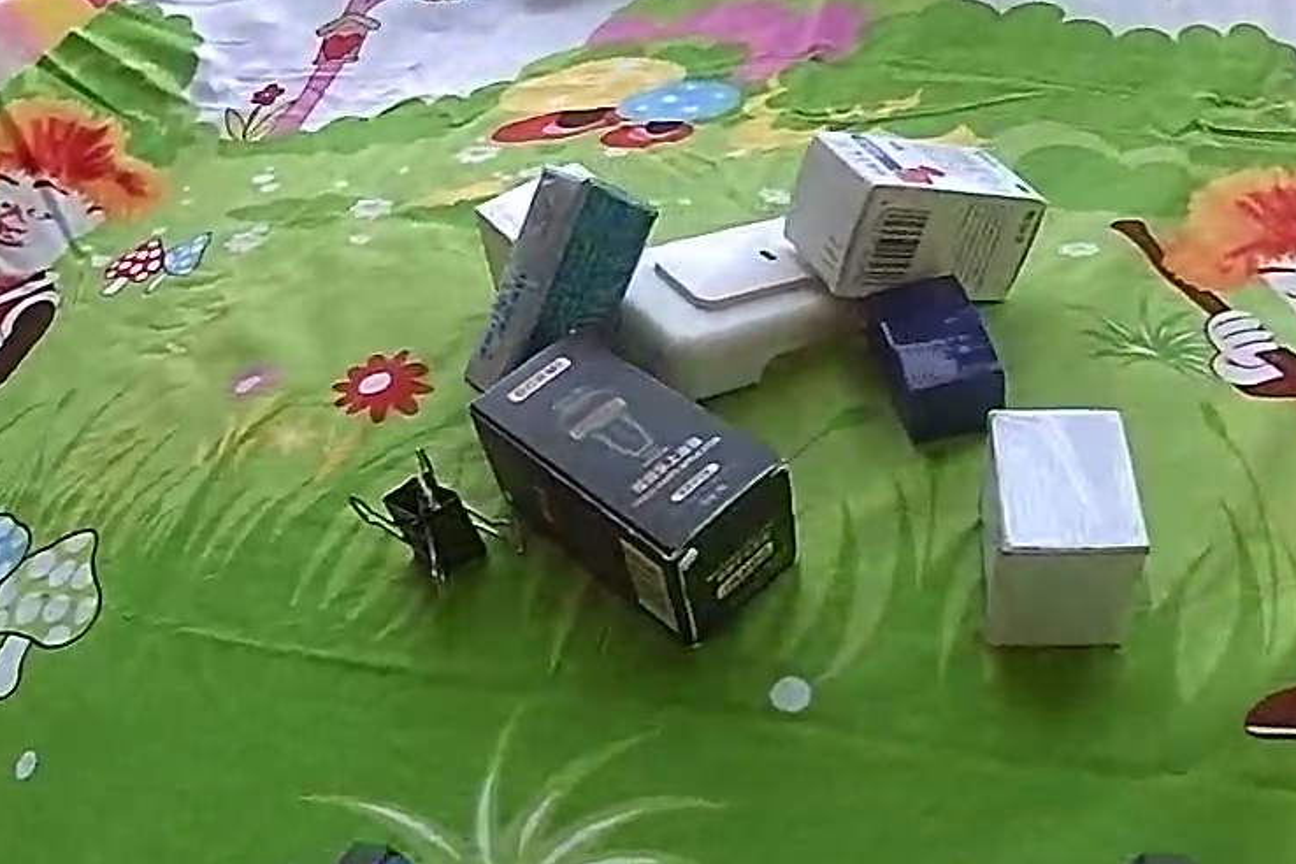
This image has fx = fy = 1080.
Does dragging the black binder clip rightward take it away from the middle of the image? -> no
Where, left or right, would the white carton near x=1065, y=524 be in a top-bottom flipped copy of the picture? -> right
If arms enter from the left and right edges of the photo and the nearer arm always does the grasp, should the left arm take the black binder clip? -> yes
